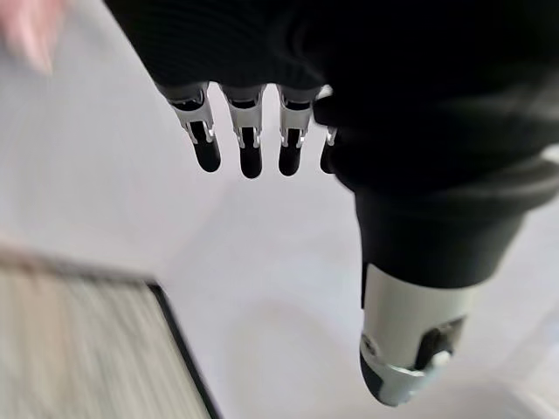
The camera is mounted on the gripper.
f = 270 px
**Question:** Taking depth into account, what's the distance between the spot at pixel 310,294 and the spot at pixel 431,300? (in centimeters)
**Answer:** My estimate is 83.7 cm.

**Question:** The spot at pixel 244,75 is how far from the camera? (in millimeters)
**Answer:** Looks like 74 mm.

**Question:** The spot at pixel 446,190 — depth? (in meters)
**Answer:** The depth is 0.049 m.

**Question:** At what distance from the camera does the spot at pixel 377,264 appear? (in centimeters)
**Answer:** That's 6.6 cm.

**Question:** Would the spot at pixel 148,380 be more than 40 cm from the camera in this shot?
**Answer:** yes

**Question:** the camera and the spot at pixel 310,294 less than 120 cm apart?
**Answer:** yes

